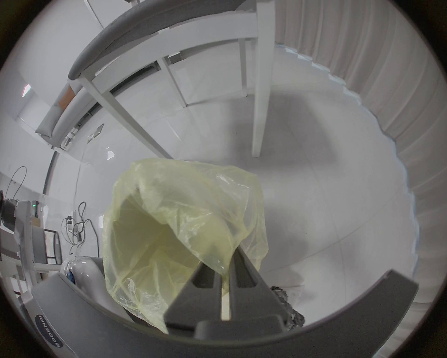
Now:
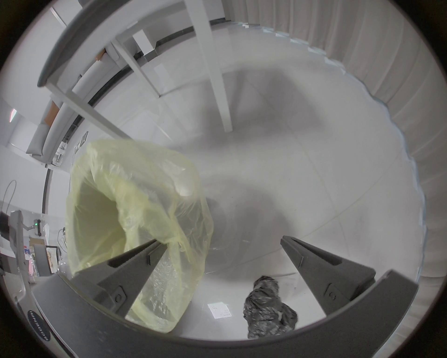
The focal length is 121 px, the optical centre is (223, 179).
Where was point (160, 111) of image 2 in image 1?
[187, 122]
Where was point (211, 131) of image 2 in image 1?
[238, 153]
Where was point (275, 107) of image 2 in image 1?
[297, 137]
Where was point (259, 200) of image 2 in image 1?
[277, 222]
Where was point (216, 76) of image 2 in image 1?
[261, 113]
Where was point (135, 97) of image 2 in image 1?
[158, 101]
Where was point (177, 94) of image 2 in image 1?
[204, 108]
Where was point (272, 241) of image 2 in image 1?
[282, 258]
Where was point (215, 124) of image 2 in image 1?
[243, 146]
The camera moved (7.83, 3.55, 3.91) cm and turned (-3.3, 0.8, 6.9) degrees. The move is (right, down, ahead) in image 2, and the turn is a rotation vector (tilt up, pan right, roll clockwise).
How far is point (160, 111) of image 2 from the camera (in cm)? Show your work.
In image 1: (187, 122)
Lens distortion: too large to triangulate
Estimated depth ~ 49.0 cm
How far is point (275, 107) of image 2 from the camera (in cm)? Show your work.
In image 1: (297, 137)
Lens distortion: too large to triangulate
Estimated depth ~ 37.5 cm
